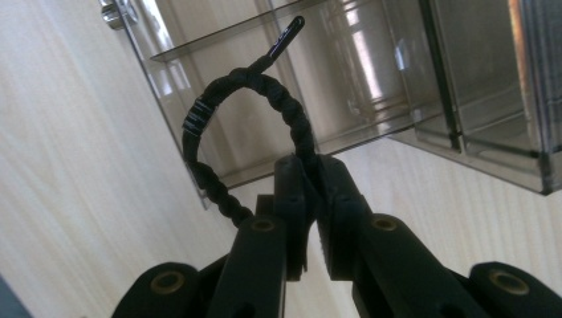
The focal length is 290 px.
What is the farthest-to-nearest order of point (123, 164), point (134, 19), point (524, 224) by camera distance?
point (524, 224)
point (123, 164)
point (134, 19)

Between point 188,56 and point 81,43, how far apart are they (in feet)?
0.187

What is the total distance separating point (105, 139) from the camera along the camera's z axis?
0.548 ft

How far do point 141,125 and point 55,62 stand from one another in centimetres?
5.5

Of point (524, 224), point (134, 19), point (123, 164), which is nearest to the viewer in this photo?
point (134, 19)

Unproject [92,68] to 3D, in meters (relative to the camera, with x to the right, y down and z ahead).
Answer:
(-0.104, -0.050, 0.157)

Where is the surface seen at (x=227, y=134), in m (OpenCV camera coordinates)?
(-0.032, -0.014, 0.171)

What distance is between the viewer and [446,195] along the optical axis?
0.627ft

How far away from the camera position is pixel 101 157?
0.555 feet

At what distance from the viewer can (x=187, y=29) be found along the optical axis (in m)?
0.155

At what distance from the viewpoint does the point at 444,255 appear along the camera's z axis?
204mm

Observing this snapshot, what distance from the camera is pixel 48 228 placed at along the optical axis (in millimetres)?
178

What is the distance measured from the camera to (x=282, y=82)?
0.166m

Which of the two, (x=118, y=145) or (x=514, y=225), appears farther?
(x=514, y=225)

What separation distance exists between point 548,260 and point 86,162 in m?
0.323

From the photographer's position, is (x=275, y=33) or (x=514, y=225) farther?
(x=514, y=225)

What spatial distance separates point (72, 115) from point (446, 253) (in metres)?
0.257

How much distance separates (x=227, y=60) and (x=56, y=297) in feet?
0.630

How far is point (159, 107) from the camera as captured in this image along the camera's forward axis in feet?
0.539

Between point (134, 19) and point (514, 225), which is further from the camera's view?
point (514, 225)

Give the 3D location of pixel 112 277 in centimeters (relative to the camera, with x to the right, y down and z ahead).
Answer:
(-11.1, 7.9, 18.9)

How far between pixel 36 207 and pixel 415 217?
0.241 metres

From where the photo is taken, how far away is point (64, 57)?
0.155 metres
